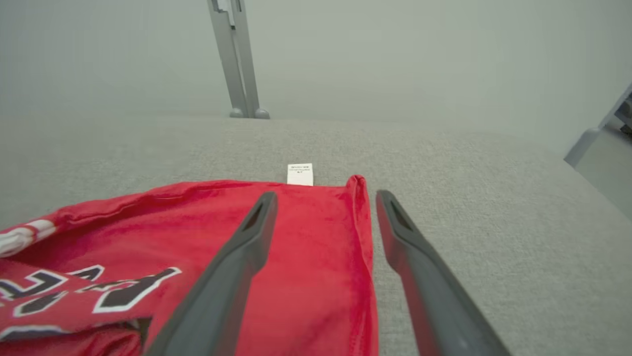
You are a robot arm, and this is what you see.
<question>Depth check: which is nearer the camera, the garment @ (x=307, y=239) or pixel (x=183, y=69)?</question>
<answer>The garment @ (x=307, y=239) is the nearer one.</answer>
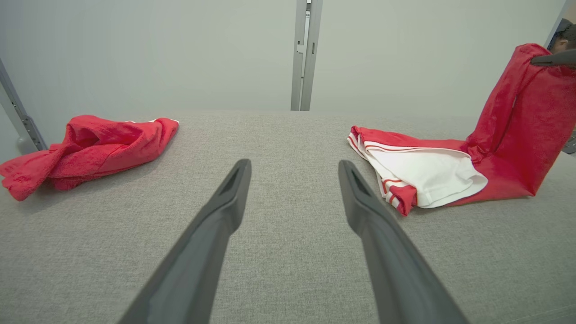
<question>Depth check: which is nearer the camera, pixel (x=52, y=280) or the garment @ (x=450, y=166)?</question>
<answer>Pixel (x=52, y=280) is the nearer one.</answer>
